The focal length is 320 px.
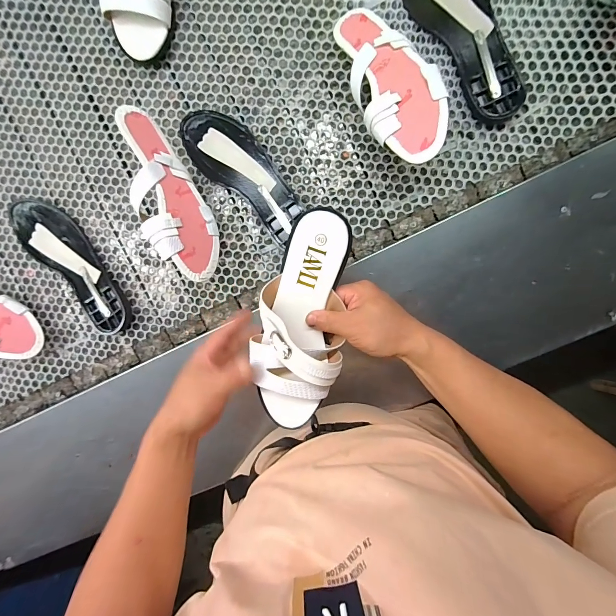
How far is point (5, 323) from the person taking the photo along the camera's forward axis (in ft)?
1.676

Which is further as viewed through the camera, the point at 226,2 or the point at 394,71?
the point at 226,2

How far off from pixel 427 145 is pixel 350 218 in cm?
13.9

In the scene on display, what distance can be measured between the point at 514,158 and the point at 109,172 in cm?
60.0

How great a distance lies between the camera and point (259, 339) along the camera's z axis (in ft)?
1.211

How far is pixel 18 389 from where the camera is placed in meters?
0.571

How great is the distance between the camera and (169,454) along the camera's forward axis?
349 millimetres

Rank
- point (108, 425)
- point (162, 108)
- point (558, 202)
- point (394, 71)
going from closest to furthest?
point (394, 71), point (558, 202), point (162, 108), point (108, 425)

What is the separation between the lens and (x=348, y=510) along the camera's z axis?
24.7cm

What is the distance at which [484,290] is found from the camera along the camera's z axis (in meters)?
0.462

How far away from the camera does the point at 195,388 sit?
347mm

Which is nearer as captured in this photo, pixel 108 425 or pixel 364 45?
pixel 364 45

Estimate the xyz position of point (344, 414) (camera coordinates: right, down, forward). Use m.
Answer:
(0.045, 0.131, 0.403)

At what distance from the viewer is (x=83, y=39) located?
0.472 metres

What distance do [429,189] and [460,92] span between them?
0.134 metres

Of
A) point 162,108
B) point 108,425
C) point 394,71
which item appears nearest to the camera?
point 394,71

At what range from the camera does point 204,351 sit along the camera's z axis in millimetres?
371

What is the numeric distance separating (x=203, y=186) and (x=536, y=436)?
1.690ft

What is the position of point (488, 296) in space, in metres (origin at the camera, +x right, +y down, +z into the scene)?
(0.261, -0.017, 0.462)

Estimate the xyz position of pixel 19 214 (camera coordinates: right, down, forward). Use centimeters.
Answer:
(-46.1, -15.0, 52.1)

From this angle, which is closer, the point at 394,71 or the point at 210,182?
the point at 394,71

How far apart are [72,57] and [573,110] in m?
0.715

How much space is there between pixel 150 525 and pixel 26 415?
16.62 inches
